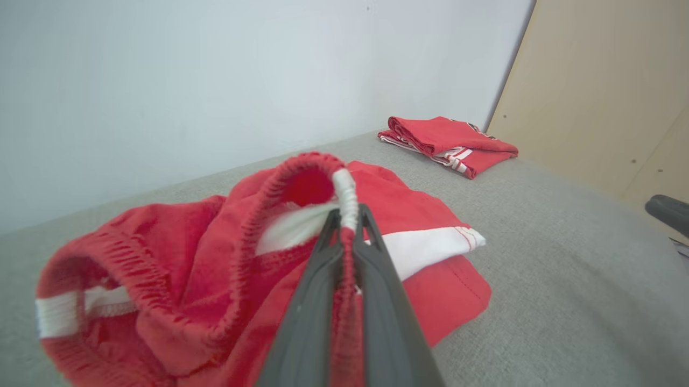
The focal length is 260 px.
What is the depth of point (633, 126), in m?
0.865
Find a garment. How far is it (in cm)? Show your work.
Pixel: (441, 137)
Endpoints: (391, 117), (497, 162)
Apparent span = √((497 - 391)² + (162 - 117)²) = 115 px
Real span ≈ 18.2 cm
Depth = focal length · real span / apparent span = 260 · 18.2 / 115 = 41.1 cm
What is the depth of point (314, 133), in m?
0.606
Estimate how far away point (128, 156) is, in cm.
38.9
